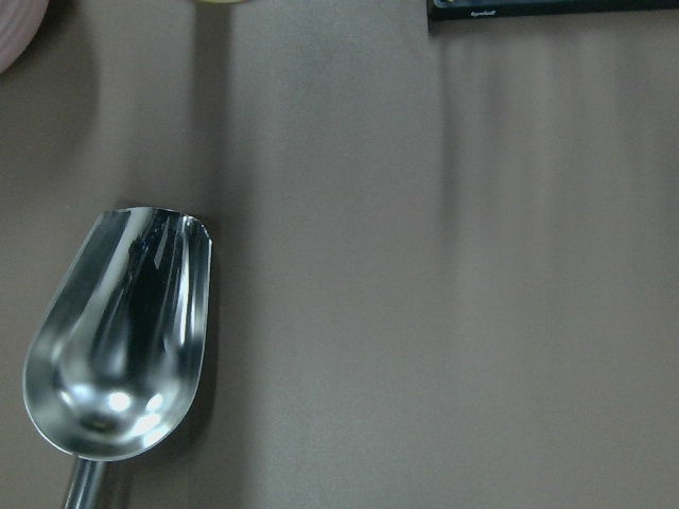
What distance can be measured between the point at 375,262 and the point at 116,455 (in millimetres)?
168

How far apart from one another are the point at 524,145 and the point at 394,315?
0.124m

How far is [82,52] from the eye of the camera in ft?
0.922

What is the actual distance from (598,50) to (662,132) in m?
0.061

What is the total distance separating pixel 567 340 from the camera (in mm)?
285

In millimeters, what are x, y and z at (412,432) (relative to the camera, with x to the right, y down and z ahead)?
(41, 103, 281)

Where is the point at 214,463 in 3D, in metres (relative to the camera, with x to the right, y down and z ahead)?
(-0.071, 0.120, 0.278)

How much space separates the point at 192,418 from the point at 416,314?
0.141m

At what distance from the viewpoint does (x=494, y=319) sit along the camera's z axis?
0.283m

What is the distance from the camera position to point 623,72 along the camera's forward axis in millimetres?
290

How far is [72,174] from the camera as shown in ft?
0.917

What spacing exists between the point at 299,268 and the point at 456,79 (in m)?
0.143

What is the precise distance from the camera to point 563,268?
0.934 feet

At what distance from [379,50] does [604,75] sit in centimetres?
13.4

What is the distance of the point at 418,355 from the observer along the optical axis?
282mm

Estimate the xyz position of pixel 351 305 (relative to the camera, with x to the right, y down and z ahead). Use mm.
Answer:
(6, 30, 281)

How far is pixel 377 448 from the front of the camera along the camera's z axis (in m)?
0.280

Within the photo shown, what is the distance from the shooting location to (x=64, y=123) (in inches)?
11.01
